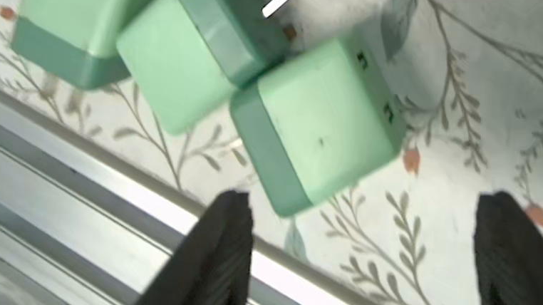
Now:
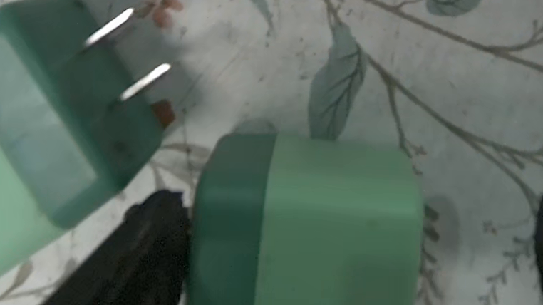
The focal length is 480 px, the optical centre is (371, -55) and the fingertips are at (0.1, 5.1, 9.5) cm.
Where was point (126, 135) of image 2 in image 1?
[265, 34]
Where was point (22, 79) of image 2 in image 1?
[210, 0]
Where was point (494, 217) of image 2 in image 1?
[523, 106]
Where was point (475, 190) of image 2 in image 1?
[506, 84]
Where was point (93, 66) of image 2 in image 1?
out of view
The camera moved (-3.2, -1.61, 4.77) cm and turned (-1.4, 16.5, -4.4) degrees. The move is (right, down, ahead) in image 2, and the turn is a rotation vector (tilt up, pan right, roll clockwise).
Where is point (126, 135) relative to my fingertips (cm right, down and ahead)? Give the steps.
Match in image 1: (265, 34)
Lens distortion: small
With the camera's turn undone = (265, 34) rotated by (1.4, -16.5, 4.4) degrees = (99, 17)
Parallax in y = 17 - 135 = -118 px
Pixels from centre = 17 - (-55) = 72 px
Depth = (focal length × move down - pixels from centre × move ahead) / parallax = (480 × (-1.61) - 72 × 4.77) / (-118) = (-772.8 - 343.44) / (-118) = -1116.24 / (-118) = 9.5 cm
Right of the camera ≈ -4.8 cm
Down from the camera ≈ 3.5 cm
Offset = (right, down, depth) - fingertips = (-4.8, 3.5, 9.5) - (0.1, 5.1, 9.5) = (-4.9, -1.6, 0.0) cm
If I closed now, would that point be between the fingertips? maybe
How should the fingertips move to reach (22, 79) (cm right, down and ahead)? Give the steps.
Match in image 1: (210, 0)
Lens distortion: small
With the camera's turn undone = (210, 0) rotated by (1.4, -16.5, 4.4) degrees = (31, -24)
Parallax in y = -24 - 79 = -103 px
Pixels from centre = -24 - (-55) = 31 px
Depth = (focal length × move down - pixels from centre × move ahead) / parallax = (480 × (-1.61) - 31 × 4.77) / (-103) = (-772.8 - 147.87) / (-103) = -920.67 / (-103) = 8.9 cm
Right of the camera ≈ -6.5 cm
Down from the camera ≈ 2.3 cm
Offset = (right, down, depth) - fingertips = (-6.5, 2.3, 8.9) - (0.1, 5.1, 9.5) = (-6.6, -2.8, -0.6) cm
If I closed now, would that point be between the fingertips? no
